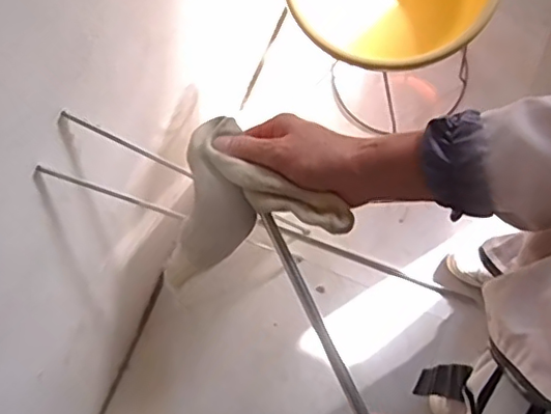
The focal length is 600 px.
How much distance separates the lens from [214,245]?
50.3 centimetres

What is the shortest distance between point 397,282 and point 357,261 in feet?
0.341

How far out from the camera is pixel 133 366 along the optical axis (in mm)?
1495

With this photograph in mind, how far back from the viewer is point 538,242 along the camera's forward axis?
44.9 cm

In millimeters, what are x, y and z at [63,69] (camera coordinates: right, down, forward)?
(-314, -210, 911)

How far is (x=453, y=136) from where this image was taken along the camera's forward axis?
0.422 metres

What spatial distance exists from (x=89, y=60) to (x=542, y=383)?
0.815m

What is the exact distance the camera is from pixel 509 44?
1502 mm

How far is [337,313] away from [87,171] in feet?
2.292

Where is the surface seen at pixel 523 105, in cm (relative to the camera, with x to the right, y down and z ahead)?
(18.2, -7.5, 41.8)

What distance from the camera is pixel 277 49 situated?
152.6cm

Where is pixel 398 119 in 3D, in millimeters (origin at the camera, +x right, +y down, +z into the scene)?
(296, -212, 1402)

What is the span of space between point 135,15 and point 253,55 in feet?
1.852

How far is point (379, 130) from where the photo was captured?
57.57 inches

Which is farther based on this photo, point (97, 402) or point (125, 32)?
point (97, 402)

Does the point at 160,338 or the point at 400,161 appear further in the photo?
the point at 160,338

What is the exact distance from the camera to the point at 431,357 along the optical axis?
1.354m

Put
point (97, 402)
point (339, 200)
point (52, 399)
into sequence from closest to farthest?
point (339, 200)
point (52, 399)
point (97, 402)

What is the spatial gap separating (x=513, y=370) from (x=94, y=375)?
1153mm

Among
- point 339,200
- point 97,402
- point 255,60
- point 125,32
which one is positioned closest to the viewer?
point 339,200

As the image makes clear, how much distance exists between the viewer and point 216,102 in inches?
59.94

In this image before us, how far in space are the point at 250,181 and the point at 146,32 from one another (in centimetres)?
66.4
